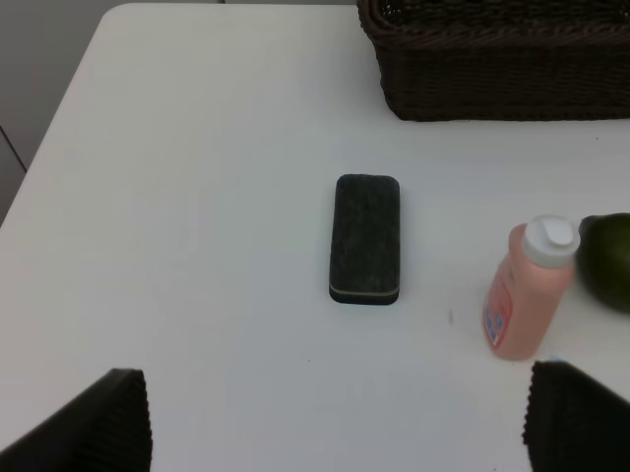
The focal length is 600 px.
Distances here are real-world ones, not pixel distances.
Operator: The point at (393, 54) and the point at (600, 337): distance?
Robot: Around 22.2 cm.
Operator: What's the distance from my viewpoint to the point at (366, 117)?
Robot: I'd estimate 46.2 cm.
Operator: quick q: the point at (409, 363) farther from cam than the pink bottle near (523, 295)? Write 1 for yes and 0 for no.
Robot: 1
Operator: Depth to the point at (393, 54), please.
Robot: Approximately 41.0 cm.
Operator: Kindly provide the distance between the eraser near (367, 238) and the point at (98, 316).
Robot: About 17.2 cm.
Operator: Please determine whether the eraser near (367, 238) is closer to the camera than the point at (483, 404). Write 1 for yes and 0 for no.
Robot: 0
